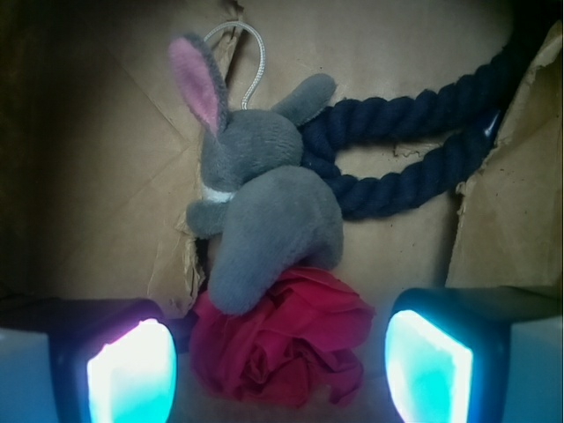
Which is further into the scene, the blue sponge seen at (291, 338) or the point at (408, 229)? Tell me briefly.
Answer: I don't see a blue sponge.
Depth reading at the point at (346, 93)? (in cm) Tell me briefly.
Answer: The estimated depth of the point at (346, 93) from the camera is 12.0 cm.
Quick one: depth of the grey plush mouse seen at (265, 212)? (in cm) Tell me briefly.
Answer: Measured from the camera, the grey plush mouse seen at (265, 212) is 8.4 cm away.
